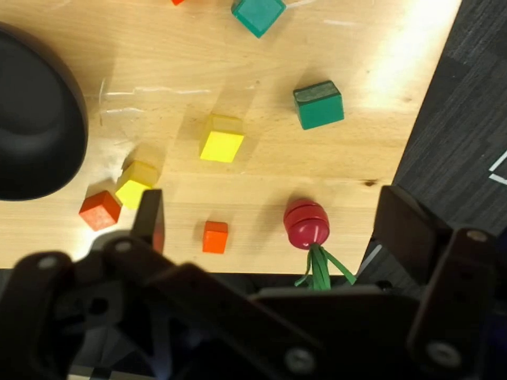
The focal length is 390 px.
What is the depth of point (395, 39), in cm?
36.7
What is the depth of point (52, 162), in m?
0.415
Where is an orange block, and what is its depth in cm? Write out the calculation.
Location: (101, 207)
Edge pixels: (88, 197), (113, 224)
Span in the image = sqrt((113 - 88)^2 + (224 - 197)^2) = 37 px
Physical span: about 4.6 cm
Distance = focal length * physical span / span in the image = 390 * 4.6 / 37 = 48.5 cm
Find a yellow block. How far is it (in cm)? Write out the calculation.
Location: (223, 136)
Edge pixels: (219, 161), (225, 116)
Span in the image = sqrt((225 - 219)^2 + (161 - 116)^2) = 45 px
Physical span: about 4.8 cm
Distance = focal length * physical span / span in the image = 390 * 4.8 / 45 = 41.6 cm
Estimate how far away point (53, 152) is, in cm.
41.9
